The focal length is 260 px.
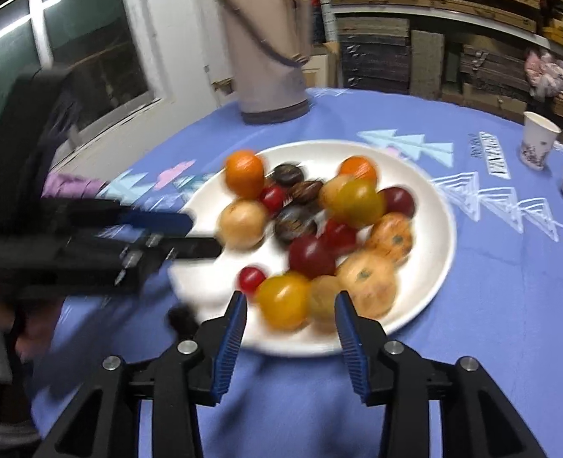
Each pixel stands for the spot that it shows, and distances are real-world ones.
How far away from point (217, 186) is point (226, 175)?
68 mm

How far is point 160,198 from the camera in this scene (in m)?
0.359

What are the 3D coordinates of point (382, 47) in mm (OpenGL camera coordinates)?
(505, 934, -1015)

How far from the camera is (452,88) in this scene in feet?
3.450

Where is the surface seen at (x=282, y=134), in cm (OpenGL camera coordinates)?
(0.1, 17.0, -44.5)

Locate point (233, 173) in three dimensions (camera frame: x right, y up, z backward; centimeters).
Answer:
(-4.3, 4.8, -22.2)

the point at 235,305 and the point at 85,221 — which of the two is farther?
the point at 85,221

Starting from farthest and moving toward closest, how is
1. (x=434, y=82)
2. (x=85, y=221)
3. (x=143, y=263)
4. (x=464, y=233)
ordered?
(x=434, y=82)
(x=464, y=233)
(x=85, y=221)
(x=143, y=263)

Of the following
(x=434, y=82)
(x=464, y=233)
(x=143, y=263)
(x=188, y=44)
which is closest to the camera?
(x=143, y=263)

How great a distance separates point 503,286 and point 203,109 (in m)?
1.645

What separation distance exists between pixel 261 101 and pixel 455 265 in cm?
44.9

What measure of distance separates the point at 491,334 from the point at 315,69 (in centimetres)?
141.7

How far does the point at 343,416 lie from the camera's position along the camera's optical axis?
0.128 metres

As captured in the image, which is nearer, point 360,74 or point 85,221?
point 85,221

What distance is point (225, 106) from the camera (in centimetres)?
64.6

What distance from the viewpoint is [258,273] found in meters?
0.191

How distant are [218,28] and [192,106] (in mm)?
553

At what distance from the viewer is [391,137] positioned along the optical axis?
14.84 inches

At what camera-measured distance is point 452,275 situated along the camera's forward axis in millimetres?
184

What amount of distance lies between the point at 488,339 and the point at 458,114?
502mm

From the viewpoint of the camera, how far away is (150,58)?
3.558 ft

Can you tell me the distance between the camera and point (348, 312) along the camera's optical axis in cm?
10.2
